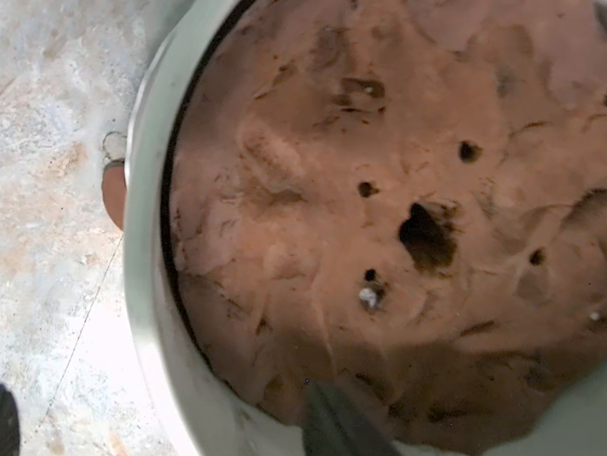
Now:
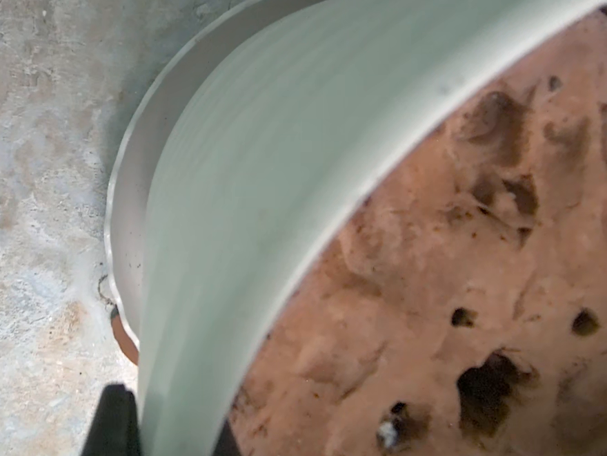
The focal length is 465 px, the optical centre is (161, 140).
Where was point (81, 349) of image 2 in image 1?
[70, 187]
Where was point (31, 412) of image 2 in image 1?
[8, 224]
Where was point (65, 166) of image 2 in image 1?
[115, 26]
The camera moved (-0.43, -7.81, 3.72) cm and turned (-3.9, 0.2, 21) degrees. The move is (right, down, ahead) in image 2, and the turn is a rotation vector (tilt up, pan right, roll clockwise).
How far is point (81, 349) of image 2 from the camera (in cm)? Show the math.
Same point in image 1: (70, 187)
Lens distortion: small, but non-square pixels can throw off triangulation
Depth by eye ≈ 24.7 cm
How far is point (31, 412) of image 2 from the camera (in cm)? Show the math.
Same point in image 1: (8, 224)
Lens distortion: small, but non-square pixels can throw off triangulation
Depth by eye ≈ 25.3 cm
